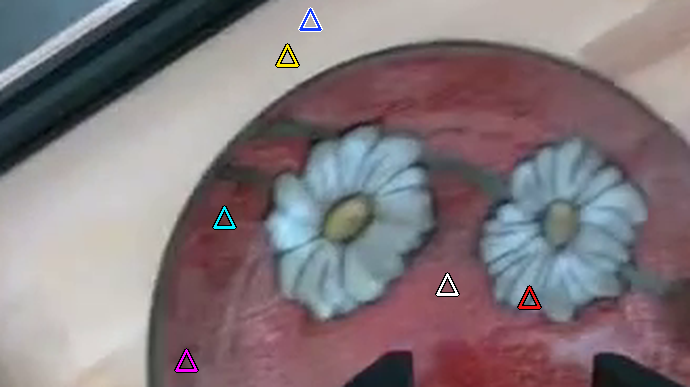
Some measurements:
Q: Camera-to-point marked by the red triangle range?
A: Approx. 23.9 cm.
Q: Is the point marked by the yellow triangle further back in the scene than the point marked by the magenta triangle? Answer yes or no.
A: Yes.
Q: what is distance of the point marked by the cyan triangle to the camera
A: Approx. 27.1 cm.
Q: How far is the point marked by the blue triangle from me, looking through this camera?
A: Approx. 30.8 cm.
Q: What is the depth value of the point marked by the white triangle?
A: Approx. 24.9 cm.
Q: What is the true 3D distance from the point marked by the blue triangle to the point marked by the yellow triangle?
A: Approx. 1.9 cm.
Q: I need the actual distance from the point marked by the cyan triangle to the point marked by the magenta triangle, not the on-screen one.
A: Approx. 5.6 cm.
